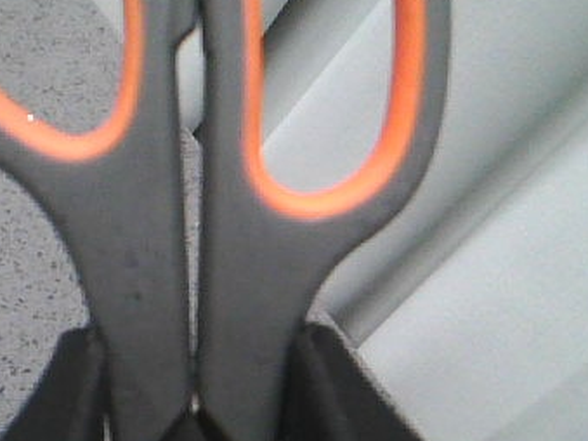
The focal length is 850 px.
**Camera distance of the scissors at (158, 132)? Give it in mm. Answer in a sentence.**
The camera is separated from the scissors at (158, 132) by 108 mm.

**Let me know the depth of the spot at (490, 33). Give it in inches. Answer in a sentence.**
From the lens, the spot at (490, 33) is about 15.2 in away.

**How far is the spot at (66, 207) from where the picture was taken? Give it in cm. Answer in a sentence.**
The spot at (66, 207) sits 10.6 cm from the camera.

